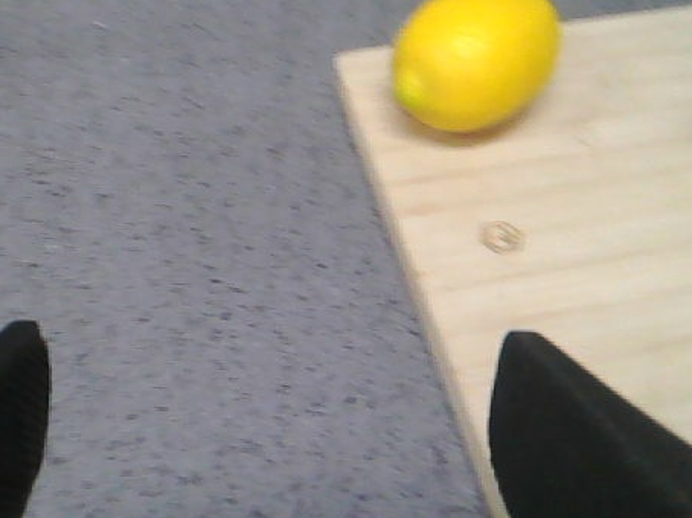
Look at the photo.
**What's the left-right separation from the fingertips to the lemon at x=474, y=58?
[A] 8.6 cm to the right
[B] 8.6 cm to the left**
[A] 8.6 cm to the right

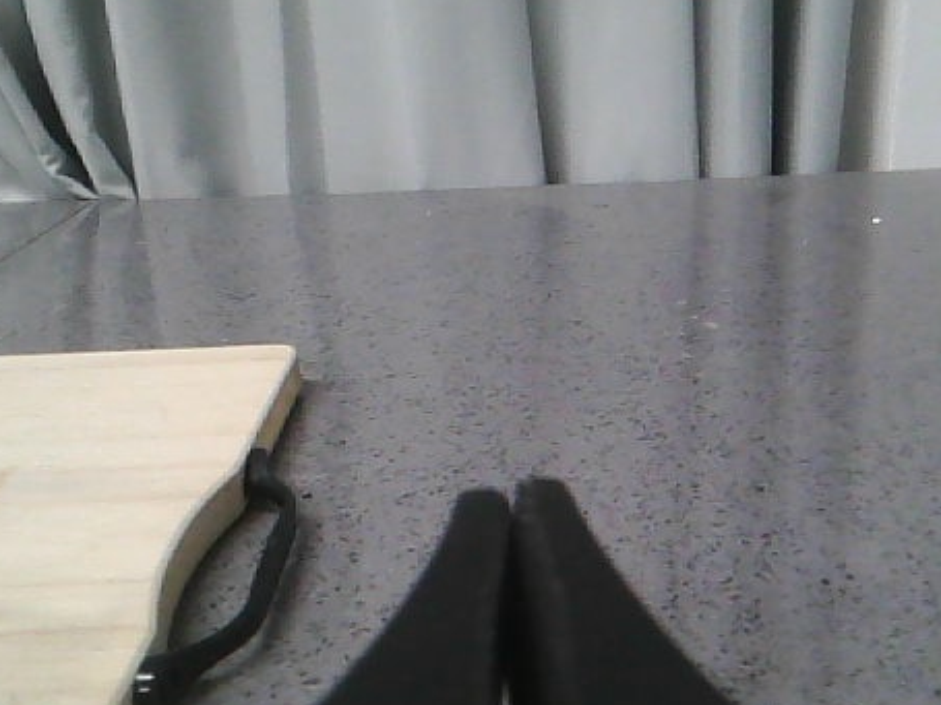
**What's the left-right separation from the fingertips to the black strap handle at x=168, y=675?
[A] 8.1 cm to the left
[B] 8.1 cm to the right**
[A] 8.1 cm to the left

